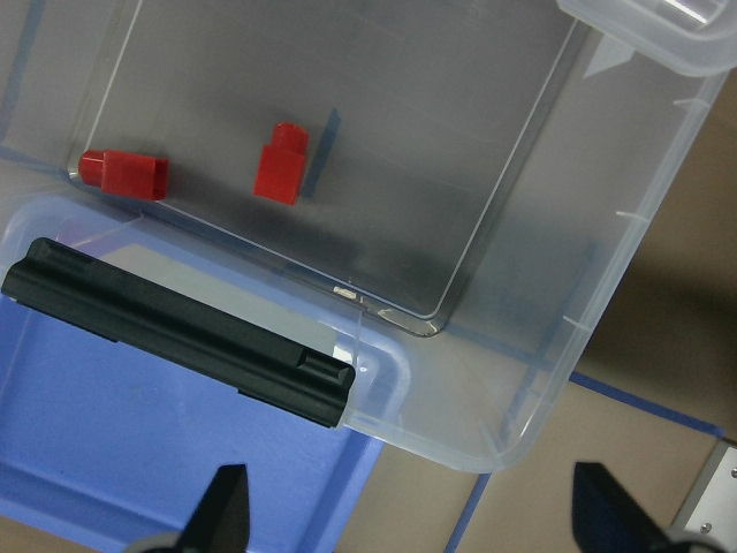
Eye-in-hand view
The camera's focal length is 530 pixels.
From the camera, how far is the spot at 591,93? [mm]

392

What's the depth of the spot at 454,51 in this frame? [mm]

414

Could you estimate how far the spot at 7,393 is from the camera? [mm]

443

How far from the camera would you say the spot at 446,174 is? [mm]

429

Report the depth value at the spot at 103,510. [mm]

457

